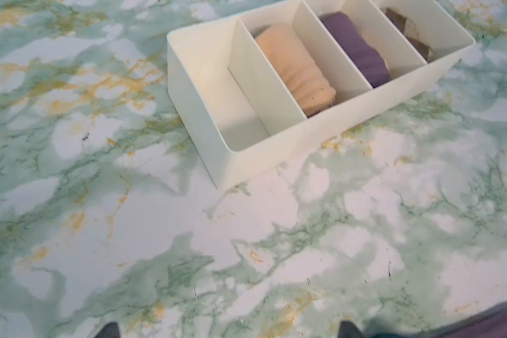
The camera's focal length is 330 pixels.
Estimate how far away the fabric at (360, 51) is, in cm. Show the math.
Real size ≈ 8.7 cm
Edge pixels: (331, 13), (384, 82)
Size in pixels = √((384 - 331)² + (82 - 13)²) = 87 px
Distance from the camera = focal length · real size / size in pixels = 330 · 8.7 / 87 = 33.0 cm
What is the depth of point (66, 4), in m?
0.366
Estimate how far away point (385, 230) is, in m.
0.303
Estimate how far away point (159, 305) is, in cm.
24.7
